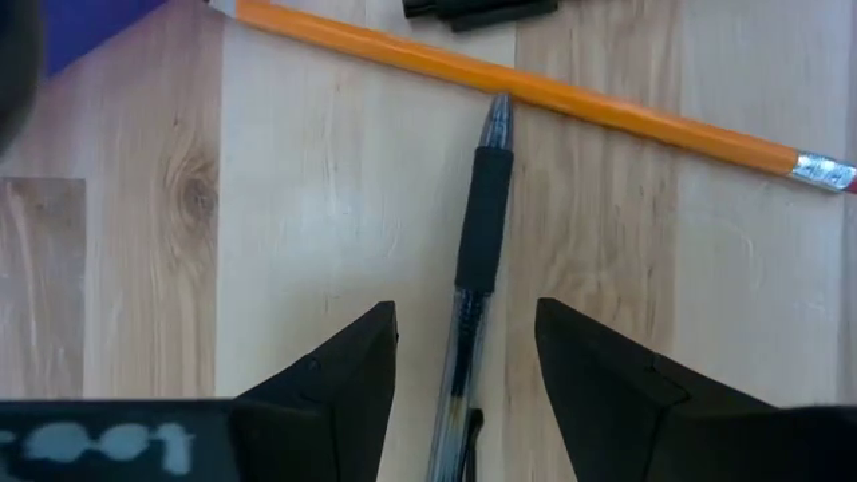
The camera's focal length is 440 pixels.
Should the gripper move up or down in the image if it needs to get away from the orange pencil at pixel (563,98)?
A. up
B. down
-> B. down
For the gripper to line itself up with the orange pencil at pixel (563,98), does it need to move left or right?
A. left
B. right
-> B. right
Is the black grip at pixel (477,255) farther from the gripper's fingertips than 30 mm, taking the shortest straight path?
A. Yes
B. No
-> B. No
